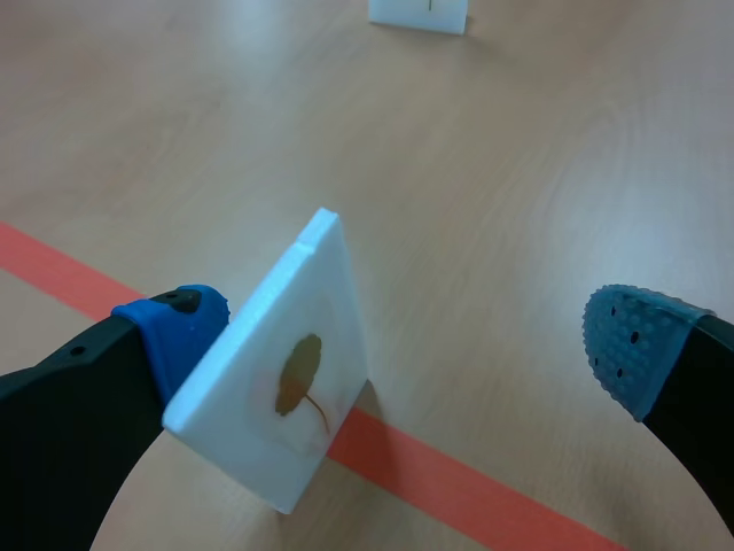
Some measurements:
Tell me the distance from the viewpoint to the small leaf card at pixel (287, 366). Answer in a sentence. The small leaf card at pixel (287, 366) has a depth from the camera of 10.3cm.
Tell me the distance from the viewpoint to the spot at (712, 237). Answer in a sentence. The spot at (712, 237) has a depth from the camera of 20.6cm.
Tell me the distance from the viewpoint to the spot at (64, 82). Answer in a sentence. The spot at (64, 82) has a depth from the camera of 30.4cm.
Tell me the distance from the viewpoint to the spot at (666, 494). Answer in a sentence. The spot at (666, 494) has a depth from the camera of 14.3cm.
